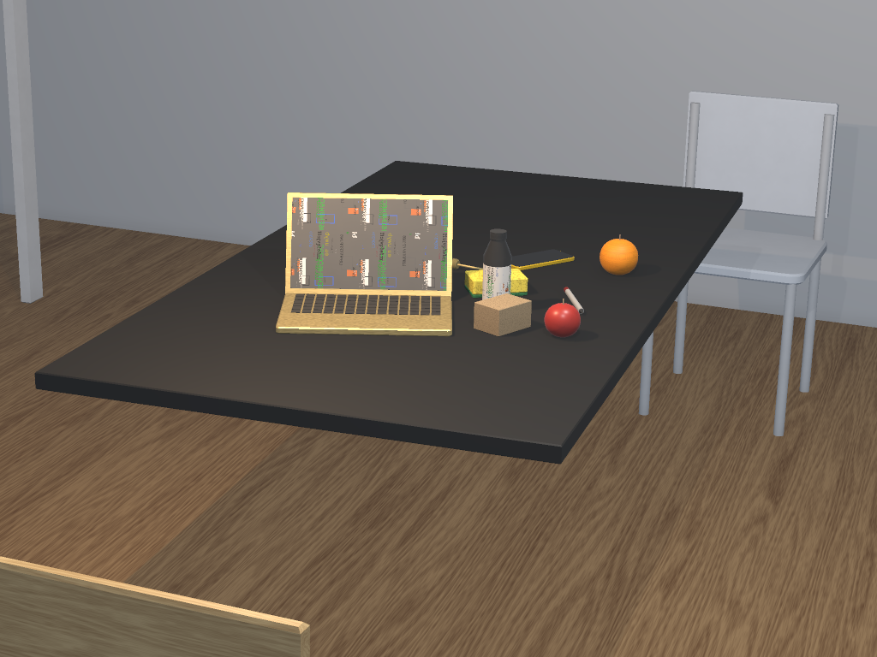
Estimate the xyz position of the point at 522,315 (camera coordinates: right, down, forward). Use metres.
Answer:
(0.145, -0.023, 2.930)

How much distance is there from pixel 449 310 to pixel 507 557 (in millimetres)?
1034

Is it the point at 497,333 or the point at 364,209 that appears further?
the point at 364,209

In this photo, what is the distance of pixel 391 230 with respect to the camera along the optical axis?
308.8cm

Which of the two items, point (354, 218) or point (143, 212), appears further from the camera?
point (143, 212)

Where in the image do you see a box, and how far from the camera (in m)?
(502,314), 2.892 m

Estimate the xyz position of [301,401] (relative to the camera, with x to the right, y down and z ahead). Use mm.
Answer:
(-209, 112, 2584)

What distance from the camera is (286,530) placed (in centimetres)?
397.0

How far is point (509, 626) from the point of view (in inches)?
139.45

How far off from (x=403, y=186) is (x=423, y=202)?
0.857 meters

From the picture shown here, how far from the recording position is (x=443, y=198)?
309.3 cm

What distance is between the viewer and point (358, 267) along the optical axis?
308.3 cm

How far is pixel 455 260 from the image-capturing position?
327.7 centimetres

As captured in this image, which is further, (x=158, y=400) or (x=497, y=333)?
(x=497, y=333)

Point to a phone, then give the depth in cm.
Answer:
[539,259], 333.8 cm

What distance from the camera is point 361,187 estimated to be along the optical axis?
3.926 meters

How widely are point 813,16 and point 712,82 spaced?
387 mm

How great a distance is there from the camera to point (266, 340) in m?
2.861

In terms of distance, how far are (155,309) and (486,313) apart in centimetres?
59.6
